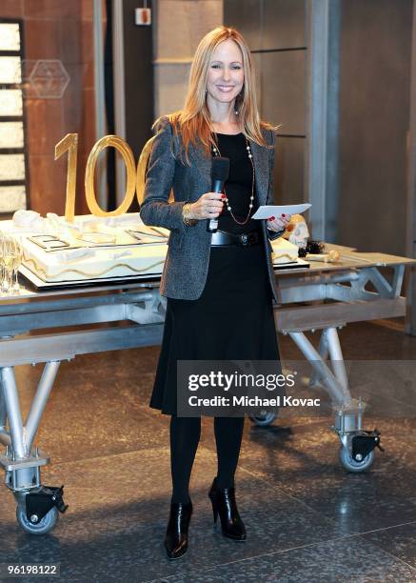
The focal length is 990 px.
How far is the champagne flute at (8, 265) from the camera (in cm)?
338.9
